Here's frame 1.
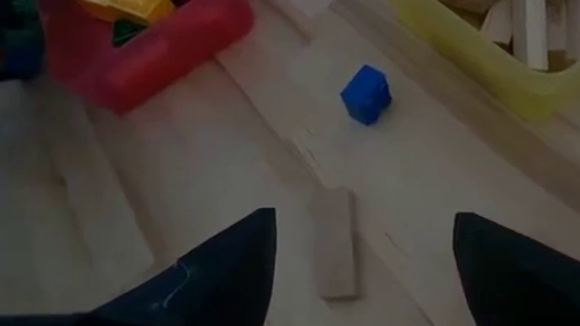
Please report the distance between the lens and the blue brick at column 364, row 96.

About 12.3 in

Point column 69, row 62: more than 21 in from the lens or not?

Nope

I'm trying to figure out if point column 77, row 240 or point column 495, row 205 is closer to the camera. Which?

Point column 495, row 205

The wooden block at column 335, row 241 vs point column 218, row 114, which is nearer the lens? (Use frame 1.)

The wooden block at column 335, row 241

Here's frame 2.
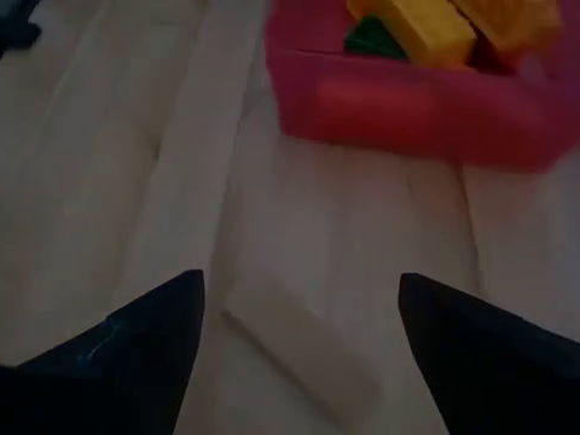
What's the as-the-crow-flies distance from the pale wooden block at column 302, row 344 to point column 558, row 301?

About 5.0 in

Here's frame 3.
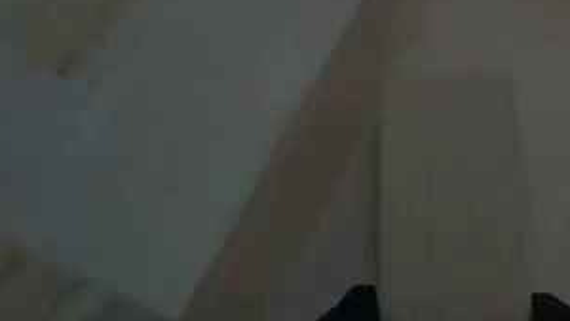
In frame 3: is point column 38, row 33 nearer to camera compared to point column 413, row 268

Nope

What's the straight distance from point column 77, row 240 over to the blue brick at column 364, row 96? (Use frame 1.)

About 10.8 in

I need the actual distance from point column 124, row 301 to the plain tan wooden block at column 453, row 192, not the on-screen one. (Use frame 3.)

About 2.3 in

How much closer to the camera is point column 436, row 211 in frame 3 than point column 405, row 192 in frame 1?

8.0 in

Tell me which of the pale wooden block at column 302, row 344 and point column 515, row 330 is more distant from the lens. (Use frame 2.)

The pale wooden block at column 302, row 344

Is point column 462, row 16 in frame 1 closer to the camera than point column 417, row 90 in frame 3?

Nope

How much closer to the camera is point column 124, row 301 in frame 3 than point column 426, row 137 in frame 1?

8.2 in

